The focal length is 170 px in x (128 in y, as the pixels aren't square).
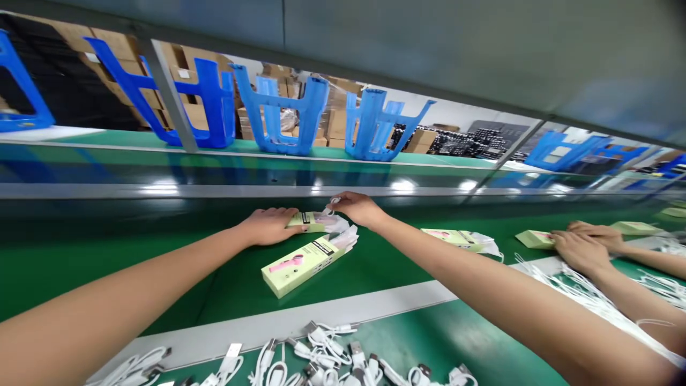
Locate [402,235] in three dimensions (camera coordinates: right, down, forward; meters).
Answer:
(0.097, 0.086, 0.255)

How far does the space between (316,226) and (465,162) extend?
1719 mm

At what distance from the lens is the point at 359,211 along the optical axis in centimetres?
30.9

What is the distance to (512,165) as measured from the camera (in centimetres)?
155.9

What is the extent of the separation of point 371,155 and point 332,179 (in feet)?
1.138

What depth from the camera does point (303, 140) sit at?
868 millimetres

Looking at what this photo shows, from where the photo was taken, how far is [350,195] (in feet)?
1.158

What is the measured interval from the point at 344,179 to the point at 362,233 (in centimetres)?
84.0

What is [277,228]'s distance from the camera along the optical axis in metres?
0.320

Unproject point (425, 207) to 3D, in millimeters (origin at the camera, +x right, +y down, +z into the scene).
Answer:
(851, 187, 1633)

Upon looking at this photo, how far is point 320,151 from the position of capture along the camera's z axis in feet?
3.548

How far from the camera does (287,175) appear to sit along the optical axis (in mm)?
1101

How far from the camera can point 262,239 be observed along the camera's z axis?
0.936 ft

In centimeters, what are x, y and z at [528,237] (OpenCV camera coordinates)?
(54.2, 17.0, 47.7)

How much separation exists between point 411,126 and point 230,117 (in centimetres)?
99.7

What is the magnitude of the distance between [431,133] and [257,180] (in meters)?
5.112

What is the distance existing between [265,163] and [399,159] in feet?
3.716

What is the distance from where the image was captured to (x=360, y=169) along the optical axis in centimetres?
109.7
